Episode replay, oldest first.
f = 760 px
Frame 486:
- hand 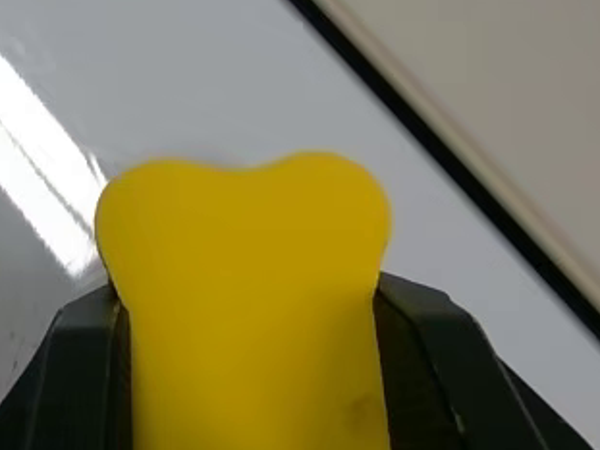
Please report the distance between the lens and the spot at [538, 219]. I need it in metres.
Its depth is about 0.135 m.
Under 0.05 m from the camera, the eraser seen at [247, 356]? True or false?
False
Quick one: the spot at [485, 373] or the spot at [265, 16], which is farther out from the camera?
The spot at [265, 16] is further.
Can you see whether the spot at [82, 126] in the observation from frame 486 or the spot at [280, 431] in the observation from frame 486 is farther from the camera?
The spot at [82, 126] in the observation from frame 486, by depth.
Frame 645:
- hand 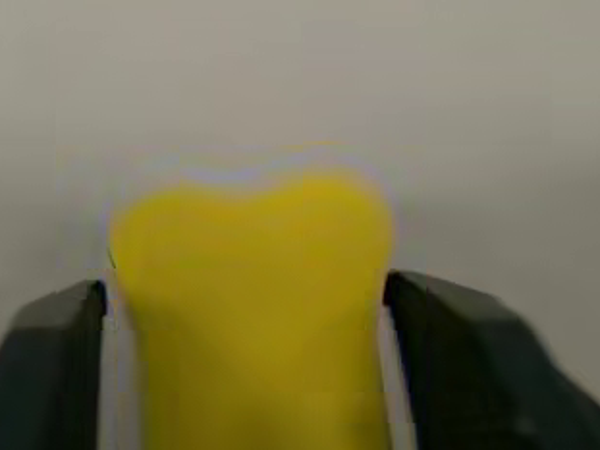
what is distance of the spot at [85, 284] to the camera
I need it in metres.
It's roughly 0.096 m from the lens.
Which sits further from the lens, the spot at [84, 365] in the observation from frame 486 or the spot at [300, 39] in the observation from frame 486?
The spot at [300, 39] in the observation from frame 486 is the more distant one.
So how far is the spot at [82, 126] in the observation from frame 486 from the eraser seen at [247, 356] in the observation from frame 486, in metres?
0.058 m or so.
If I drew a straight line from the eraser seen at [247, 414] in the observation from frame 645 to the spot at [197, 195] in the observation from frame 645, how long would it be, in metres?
About 0.032 m.
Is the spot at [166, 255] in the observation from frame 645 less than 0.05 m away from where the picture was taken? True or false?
False
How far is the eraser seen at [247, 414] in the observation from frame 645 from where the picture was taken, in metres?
The depth is 0.091 m.
